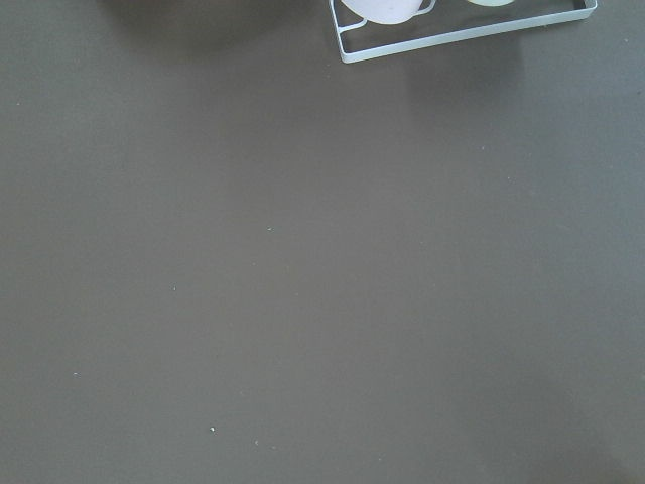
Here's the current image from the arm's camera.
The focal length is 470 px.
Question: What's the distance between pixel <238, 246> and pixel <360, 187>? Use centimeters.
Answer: 11.7 cm

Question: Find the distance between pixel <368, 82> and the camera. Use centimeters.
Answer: 41.9 cm

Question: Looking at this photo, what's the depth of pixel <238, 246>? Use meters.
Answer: 0.404 m

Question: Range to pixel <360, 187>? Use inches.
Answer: 16.0 in

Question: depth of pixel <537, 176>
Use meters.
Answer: 0.404 m

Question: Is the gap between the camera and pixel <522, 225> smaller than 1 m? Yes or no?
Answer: yes

